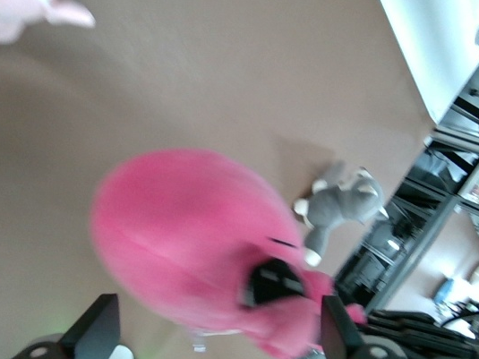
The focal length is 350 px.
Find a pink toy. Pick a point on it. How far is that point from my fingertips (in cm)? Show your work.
Where the fingertips would meet: pixel (220, 315), depth ≈ 16.4 cm
Pink toy: pixel (186, 221), depth ≈ 25.1 cm
Forward = object depth - fingertip depth = 25.1 - 16.4 = 8.7 cm
Right of the fingertips ≈ -3.0 cm
Down from the fingertips ≈ -3.6 cm
Straight-line distance = sqrt(forward^2 + right^2 + down^2) = sqrt(8.7^2 + (-3.0)^2 + (-3.6)^2) = 9.9 cm
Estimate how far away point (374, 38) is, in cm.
79.6
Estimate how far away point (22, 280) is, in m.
0.548
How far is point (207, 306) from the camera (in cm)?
24.4
